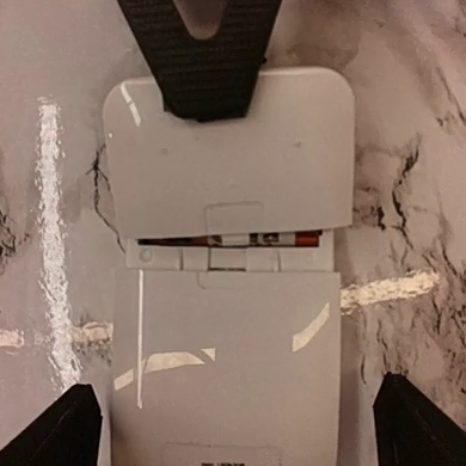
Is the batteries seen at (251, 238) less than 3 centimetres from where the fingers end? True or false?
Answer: false
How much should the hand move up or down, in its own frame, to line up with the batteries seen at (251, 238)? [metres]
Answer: up by 0.036
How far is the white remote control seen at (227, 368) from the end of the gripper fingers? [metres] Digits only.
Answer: 0.013
